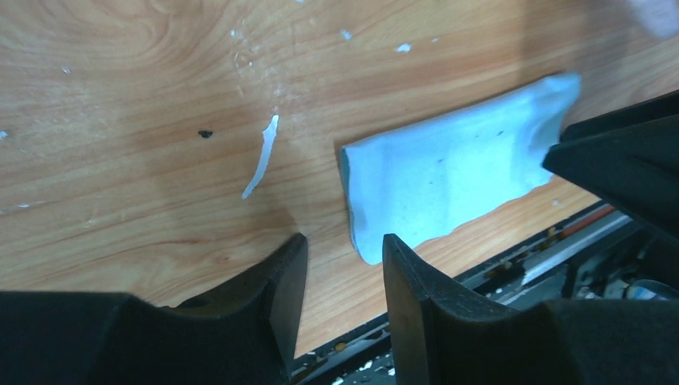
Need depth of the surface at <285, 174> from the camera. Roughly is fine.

137 mm

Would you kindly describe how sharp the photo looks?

Somewhat soft and blurry

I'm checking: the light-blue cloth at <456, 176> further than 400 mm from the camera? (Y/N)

N

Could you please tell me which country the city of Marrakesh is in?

Morocco

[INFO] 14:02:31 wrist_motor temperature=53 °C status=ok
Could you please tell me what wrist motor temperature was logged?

The logged wrist motor temperature was 53 °C.

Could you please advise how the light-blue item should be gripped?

Gently, by an edge or corner

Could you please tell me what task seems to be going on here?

Possibly folding or picking up a cloth

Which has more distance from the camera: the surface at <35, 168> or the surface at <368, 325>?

the surface at <368, 325>

